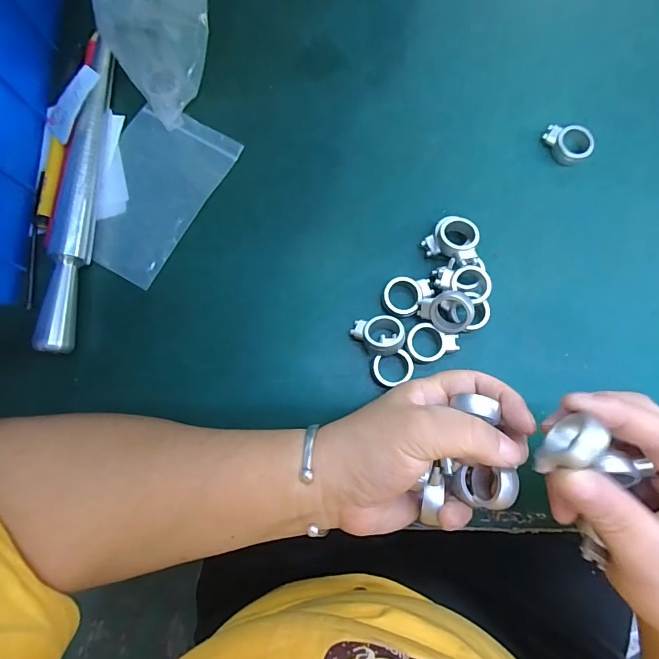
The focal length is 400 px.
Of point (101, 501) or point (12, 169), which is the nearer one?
point (101, 501)

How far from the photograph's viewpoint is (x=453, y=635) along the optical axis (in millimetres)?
251

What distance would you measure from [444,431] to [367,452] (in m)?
0.04

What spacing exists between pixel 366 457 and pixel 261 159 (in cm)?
21.7

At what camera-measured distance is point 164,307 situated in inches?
10.64

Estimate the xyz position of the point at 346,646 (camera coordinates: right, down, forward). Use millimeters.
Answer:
(8, 153, 192)

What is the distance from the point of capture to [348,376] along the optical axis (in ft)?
0.87

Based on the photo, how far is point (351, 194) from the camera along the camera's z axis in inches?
11.20

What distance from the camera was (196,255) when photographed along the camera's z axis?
27.5 cm

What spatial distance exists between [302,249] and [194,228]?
76 mm

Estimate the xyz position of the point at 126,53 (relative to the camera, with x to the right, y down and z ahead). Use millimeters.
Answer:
(-136, -186, 269)

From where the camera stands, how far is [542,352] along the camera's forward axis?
0.879 feet

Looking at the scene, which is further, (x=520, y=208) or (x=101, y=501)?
(x=520, y=208)

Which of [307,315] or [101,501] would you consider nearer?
[101,501]

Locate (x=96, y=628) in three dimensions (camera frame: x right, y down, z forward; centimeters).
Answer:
(-55.7, 71.3, 95.2)

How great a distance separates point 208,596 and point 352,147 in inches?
17.03

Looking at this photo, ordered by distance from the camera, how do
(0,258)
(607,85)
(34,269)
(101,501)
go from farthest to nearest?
(607,85) > (34,269) > (0,258) > (101,501)

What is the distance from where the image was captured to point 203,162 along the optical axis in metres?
0.28

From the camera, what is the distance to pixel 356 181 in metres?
0.29

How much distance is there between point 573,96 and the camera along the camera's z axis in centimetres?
29.9

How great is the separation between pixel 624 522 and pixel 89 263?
32.5 centimetres

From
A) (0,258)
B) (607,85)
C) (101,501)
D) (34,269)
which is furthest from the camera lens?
(607,85)

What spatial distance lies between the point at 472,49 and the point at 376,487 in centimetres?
32.2
